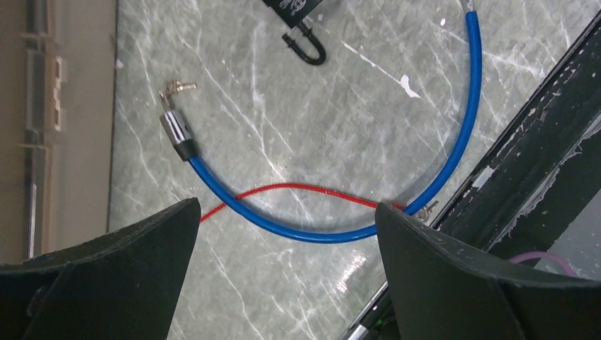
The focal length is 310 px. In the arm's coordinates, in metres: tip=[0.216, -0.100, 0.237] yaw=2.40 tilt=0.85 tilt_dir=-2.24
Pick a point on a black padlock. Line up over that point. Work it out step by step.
Black padlock: pixel (293, 18)
Where the gripper would land: (309, 179)
Gap right in the picture ≈ -0.020 m
Gap up in the picture ≈ 0.185 m
Picture right, in the arm's axes = (cos(yaw), sin(yaw)) = (cos(2.40), sin(2.40)) = (-0.737, 0.675)
Picture up, in the arm's axes = (-sin(yaw), cos(yaw)) = (-0.675, -0.737)
Move = gap right × picture right + gap up × picture up = -0.020 × (-0.737, 0.675) + 0.185 × (-0.675, -0.737) = (-0.110, -0.150) m
Goal = tip + move = (0.216, -0.100) + (-0.110, -0.150) = (0.106, -0.250) m
Length of the move = √((-0.110)² + (-0.150)²) = 0.186 m
Lined up to begin with (within 0.02 m)? 0.186 ≥ 0.02, so no
